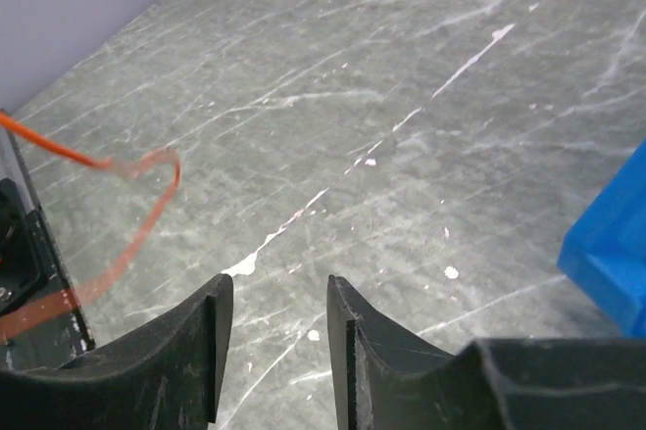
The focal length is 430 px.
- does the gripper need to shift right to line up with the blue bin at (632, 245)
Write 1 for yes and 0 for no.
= 1
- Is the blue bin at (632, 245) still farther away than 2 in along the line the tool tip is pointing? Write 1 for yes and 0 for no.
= 0
